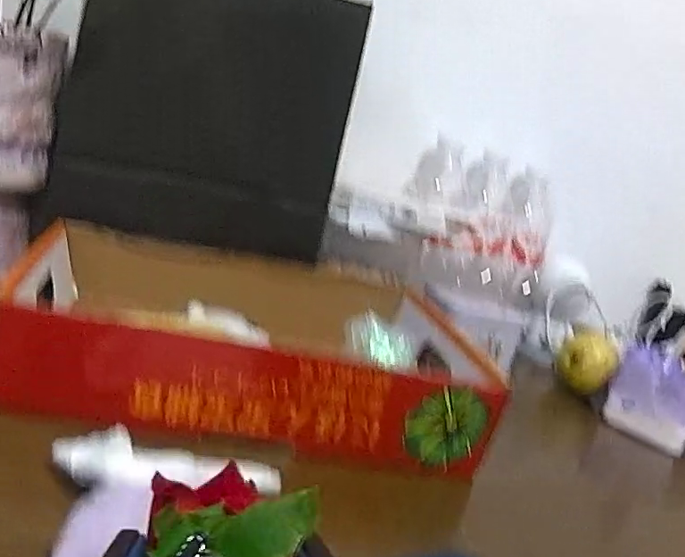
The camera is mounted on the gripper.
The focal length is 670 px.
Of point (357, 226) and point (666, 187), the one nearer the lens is point (357, 226).
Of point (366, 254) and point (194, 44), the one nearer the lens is point (194, 44).
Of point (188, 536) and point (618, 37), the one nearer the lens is point (188, 536).
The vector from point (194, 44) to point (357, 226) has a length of 8.9 inches.
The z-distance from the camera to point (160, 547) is 5.0 inches.
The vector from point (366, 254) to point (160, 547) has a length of 21.3 inches.
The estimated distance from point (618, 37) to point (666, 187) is 8.8 inches.
